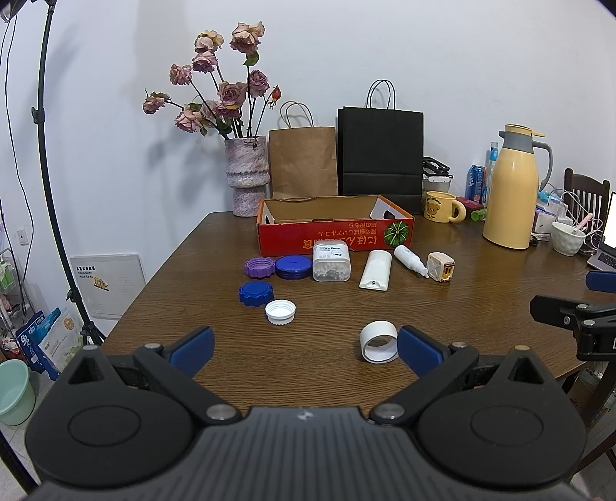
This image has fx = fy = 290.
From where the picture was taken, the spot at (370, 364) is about 0.311 m away.
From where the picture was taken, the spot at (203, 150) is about 0.883 m away.
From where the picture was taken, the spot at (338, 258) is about 0.478 m away.
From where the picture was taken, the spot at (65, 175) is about 0.863 m away.
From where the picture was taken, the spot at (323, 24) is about 0.711 m away.
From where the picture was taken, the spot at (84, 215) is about 0.945 m away.
